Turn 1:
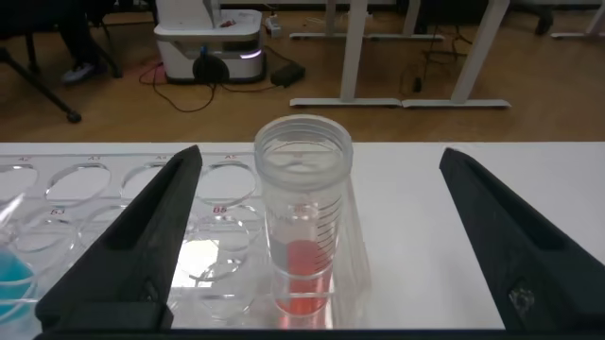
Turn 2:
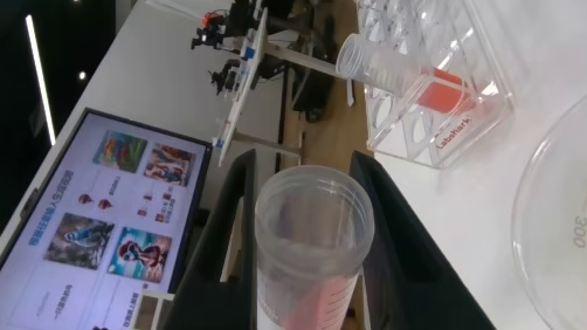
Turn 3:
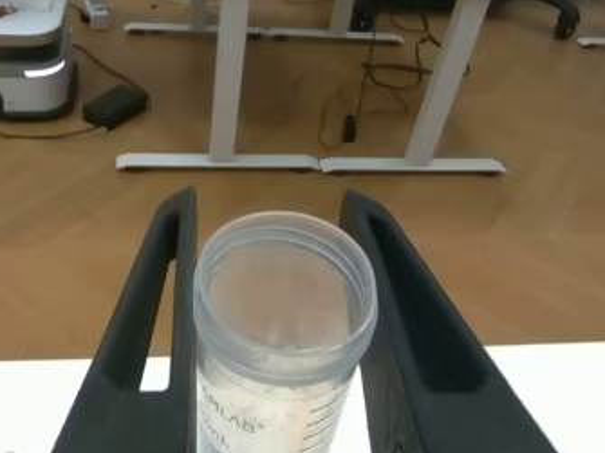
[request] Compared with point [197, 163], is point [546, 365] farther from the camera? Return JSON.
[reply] {"estimate": false}
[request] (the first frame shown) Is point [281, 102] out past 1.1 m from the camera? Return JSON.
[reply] {"estimate": true}
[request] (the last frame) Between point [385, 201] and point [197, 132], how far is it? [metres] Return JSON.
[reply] {"estimate_m": 0.62}
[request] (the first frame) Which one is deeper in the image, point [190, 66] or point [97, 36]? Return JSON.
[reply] {"estimate": "point [97, 36]"}
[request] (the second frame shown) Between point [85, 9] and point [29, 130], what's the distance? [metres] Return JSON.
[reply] {"estimate_m": 1.60}
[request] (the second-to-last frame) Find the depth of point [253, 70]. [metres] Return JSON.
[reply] {"estimate_m": 2.36}
